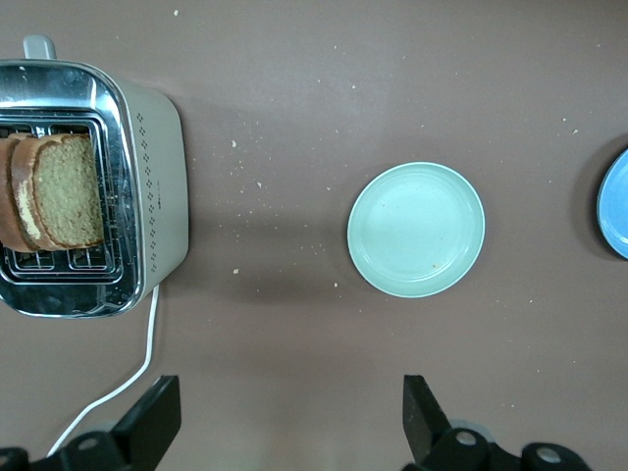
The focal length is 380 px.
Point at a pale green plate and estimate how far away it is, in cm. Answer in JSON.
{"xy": [415, 235], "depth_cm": 56.3}
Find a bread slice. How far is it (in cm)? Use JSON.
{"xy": [53, 167], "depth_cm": 33.0}
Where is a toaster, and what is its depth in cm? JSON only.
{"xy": [51, 95], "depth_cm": 33.7}
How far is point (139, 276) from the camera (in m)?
0.388
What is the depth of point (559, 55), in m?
0.513
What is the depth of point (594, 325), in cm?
61.0
